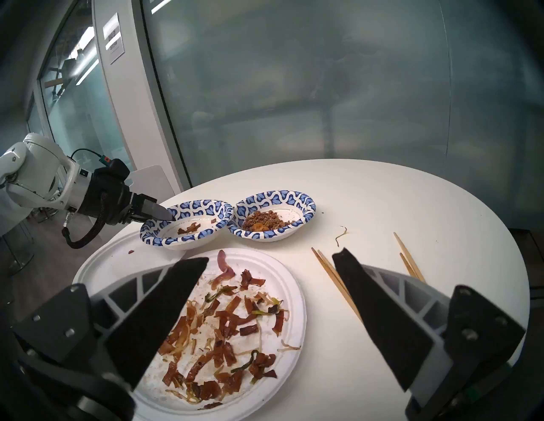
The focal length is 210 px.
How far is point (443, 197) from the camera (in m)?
0.407
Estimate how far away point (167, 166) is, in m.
1.280
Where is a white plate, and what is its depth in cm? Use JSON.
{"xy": [110, 263], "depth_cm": 40.6}
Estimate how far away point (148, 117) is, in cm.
114.9
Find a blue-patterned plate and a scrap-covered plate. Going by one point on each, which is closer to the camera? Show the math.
Blue-patterned plate: pixel (150, 231), depth ≈ 39.5 cm
Scrap-covered plate: pixel (150, 388), depth ≈ 18.0 cm
Depths: 18.0 < 39.5
Closer: scrap-covered plate
